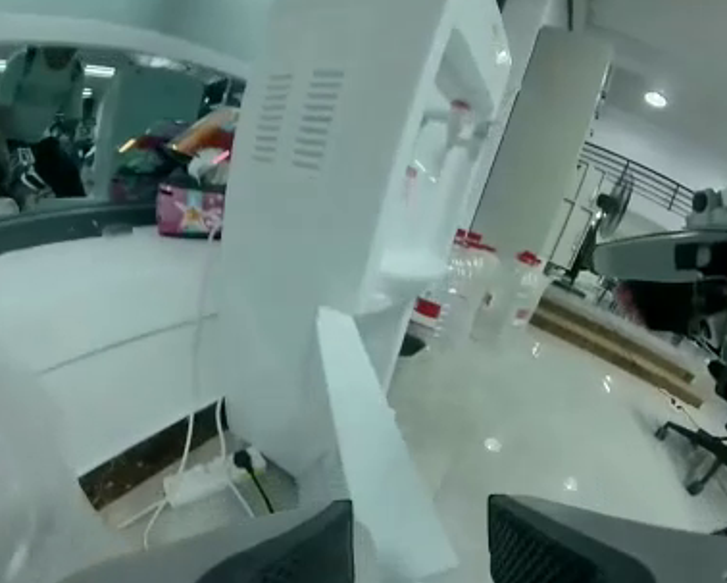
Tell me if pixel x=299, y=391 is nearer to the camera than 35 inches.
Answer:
Yes
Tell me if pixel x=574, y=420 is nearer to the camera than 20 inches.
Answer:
No
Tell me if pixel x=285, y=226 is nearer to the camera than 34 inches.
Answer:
Yes
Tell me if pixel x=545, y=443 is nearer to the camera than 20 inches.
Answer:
No
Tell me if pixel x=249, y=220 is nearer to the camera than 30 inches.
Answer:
Yes
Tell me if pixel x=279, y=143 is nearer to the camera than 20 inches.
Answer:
Yes
